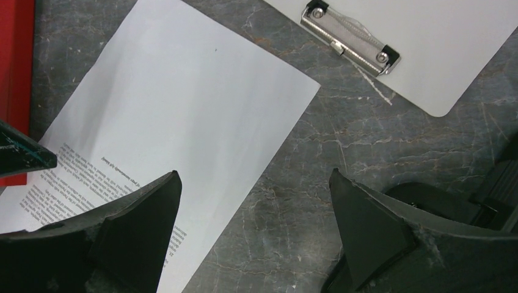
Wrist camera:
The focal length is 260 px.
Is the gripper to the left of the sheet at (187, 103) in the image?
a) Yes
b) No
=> b
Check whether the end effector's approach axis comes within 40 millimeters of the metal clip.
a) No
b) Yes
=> a
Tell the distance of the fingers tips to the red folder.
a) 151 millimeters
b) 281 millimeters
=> b
